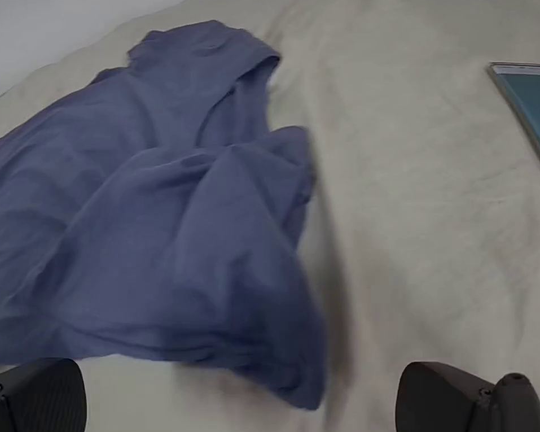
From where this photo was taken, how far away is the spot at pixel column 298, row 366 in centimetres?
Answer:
~14.6 centimetres
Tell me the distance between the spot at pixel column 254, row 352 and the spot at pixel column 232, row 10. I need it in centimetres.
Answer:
~60.7 centimetres
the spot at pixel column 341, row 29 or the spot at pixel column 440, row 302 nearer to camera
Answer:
the spot at pixel column 440, row 302
